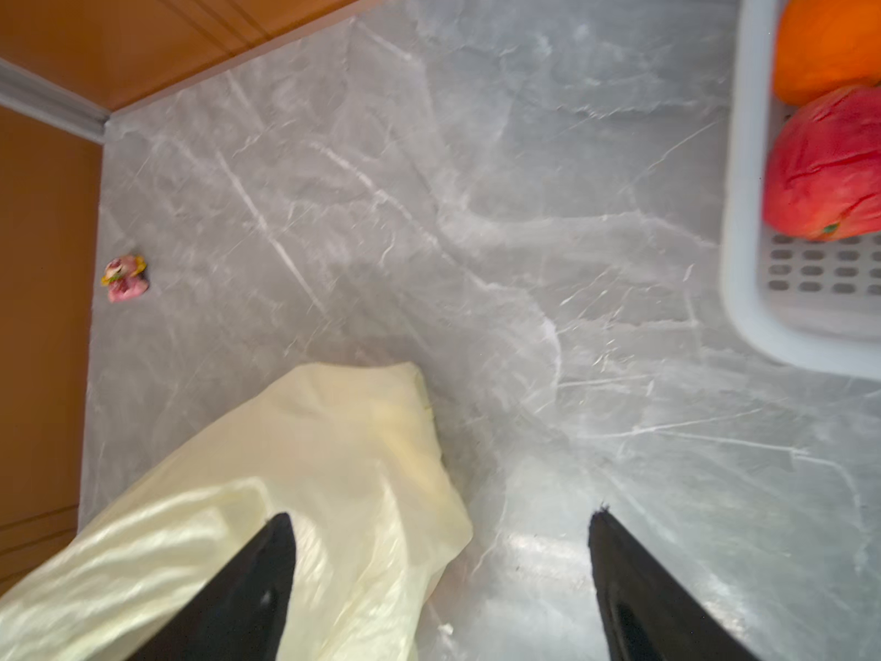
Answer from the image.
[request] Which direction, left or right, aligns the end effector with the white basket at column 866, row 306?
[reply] right
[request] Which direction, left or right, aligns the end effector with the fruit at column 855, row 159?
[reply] right
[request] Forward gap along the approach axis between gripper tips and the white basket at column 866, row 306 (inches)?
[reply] approx. 5.5 in
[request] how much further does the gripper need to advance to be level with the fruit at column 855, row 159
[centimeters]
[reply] approx. 13.1 cm
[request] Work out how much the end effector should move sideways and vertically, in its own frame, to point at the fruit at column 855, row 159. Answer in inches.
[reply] 8.1 in to the right, 2.8 in up
